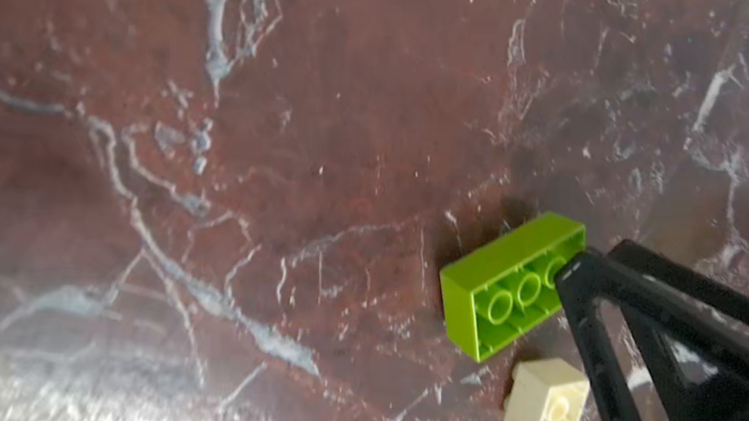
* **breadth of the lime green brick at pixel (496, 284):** 40 millimeters
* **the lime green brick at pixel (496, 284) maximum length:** 68 millimeters
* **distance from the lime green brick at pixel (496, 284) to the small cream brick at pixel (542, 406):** 72 millimeters
